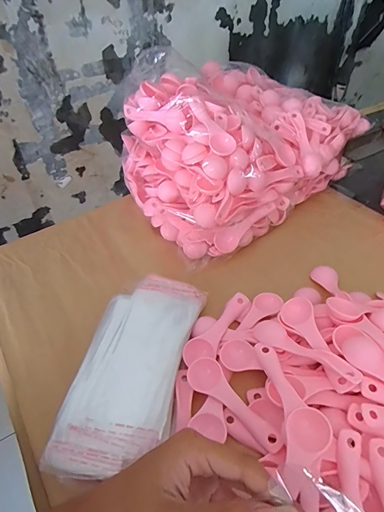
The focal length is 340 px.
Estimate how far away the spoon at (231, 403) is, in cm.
33.9
